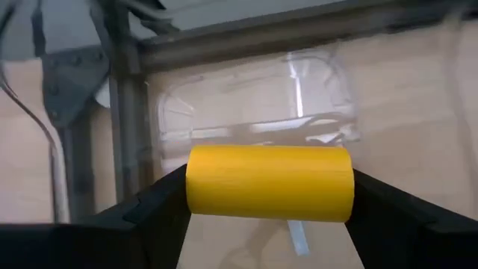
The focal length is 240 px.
Please tell me the depth of the yellow cylinder block located at (x=269, y=183) as seen from the camera. Reply in plain English.

Along the camera's viewing axis, the yellow cylinder block located at (x=269, y=183) is 85 millimetres out.

